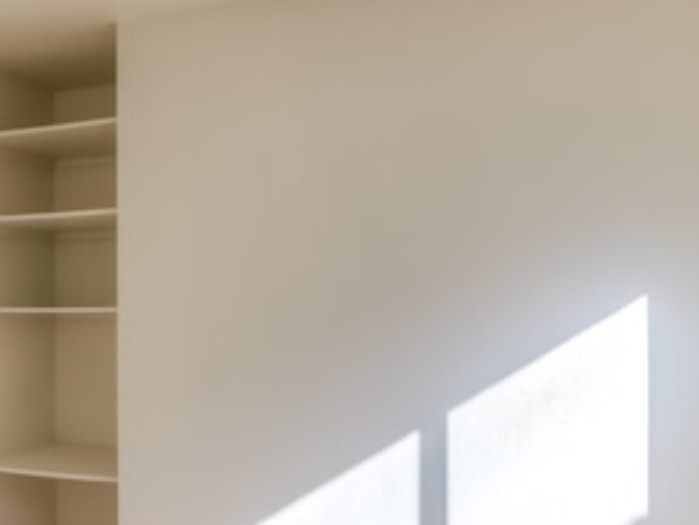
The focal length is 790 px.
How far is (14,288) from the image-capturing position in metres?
3.63

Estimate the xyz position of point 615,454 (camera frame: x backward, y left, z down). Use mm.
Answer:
(-2358, -768, 567)

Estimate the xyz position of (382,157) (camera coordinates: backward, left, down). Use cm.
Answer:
(-265, -10, -34)

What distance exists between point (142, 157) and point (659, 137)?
5.80ft

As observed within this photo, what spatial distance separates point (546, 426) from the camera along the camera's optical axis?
242 centimetres

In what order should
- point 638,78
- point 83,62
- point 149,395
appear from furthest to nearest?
1. point 83,62
2. point 149,395
3. point 638,78

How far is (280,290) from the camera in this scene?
274 centimetres

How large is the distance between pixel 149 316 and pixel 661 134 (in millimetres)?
1816

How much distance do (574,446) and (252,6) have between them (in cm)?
183

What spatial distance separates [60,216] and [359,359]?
1.45 m

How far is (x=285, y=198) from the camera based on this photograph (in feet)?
9.06

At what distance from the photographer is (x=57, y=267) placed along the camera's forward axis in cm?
389

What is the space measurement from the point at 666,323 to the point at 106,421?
260 centimetres

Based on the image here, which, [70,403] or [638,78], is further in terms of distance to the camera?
[70,403]

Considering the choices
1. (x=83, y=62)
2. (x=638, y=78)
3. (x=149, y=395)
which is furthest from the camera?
(x=83, y=62)

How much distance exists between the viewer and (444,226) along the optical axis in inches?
101

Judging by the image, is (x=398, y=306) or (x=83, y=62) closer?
(x=398, y=306)

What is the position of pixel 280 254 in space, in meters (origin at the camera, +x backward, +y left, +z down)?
(-2.75, 0.25, -0.02)

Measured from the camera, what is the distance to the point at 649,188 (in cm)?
240

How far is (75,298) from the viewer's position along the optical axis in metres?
3.85

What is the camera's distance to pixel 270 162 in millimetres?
2790

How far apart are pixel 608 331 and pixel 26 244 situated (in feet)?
8.83
